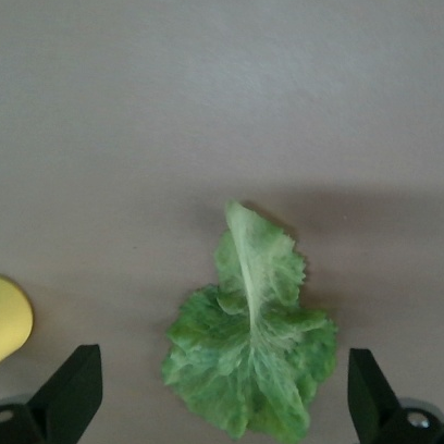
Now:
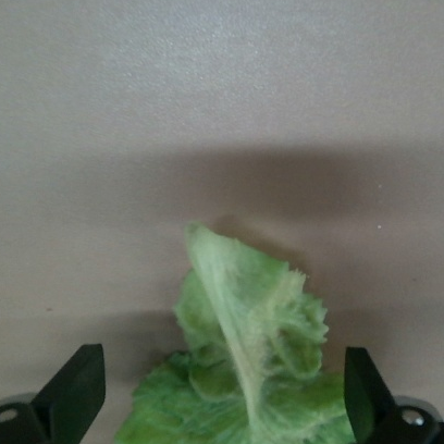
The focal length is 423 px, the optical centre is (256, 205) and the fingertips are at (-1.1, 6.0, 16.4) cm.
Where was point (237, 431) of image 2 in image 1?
[242, 335]
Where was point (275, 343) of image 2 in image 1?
[271, 279]
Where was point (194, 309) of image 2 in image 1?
[225, 255]
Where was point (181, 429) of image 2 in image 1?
[207, 332]
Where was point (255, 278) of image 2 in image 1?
[262, 235]
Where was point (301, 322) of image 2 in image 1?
[289, 269]
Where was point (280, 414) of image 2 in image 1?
[269, 324]
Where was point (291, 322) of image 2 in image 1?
[282, 268]
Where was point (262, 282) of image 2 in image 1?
[266, 238]
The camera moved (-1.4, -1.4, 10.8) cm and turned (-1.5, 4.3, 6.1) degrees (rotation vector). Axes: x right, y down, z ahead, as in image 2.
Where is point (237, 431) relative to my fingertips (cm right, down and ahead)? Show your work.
In image 1: (242, 335)
Lens distortion: small
Corrected for the turn = (242, 335) rotated by (1.5, -4.3, -6.1) degrees = (224, 326)
Shift in y = 326 − 431 = -105 px
Pixels from centre = 326 − 205 = 121 px
Depth = (focal length × move down − pixels from centre × move ahead) ÷ shift = (423 × (-1.4) − 121 × 10.8) ÷ (-105) = (-592.2 − 1306.8) ÷ (-105) = -1899 ÷ (-105) = 18.1 cm
Right of the camera = (x − centre x) × depth ÷ focal length = (237 − 256) × 18.1 ÷ 423 = -0.8 cm
Down from the camera = (y − centre y) × depth ÷ focal length = (431 − 205) × 18.1 ÷ 423 = 9.7 cm
Offset = (right, down, depth) − fingertips = (-0.8, 9.7, 18.1) − (-1.1, 6.0, 16.4) = (0.3, 3.7, 1.7) cm
If I closed now, would that point be between the fingertips? no
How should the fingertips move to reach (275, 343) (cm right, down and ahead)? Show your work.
In image 1: (271, 279)
Lens distortion: small
Corrected for the turn = (271, 279) rotated by (1.5, -4.3, -6.1) degrees = (246, 267)
Shift in y = 267 − 343 = -76 px
Pixels from centre = 267 − 205 = 62 px
Depth = (focal length × move down − pixels from centre × move ahead) ÷ shift = (423 × (-1.4) − 62 × 10.8) ÷ (-76) = (-592.2 − 669.6) ÷ (-76) = -1261.8 ÷ (-76) = 16.6 cm
Right of the camera = (x − centre x) × depth ÷ focal length = (275 − 256) × 16.6 ÷ 423 = 0.7 cm
Down from the camera = (y − centre y) × depth ÷ focal length = (343 − 205) × 16.6 ÷ 423 = 5.4 cm
Offset = (right, down, depth) − fingertips = (0.7, 5.4, 16.6) − (-1.1, 6.0, 16.4) = (1.8, -0.6, 0.2) cm
If I closed now, would that point be between the fingertips? yes
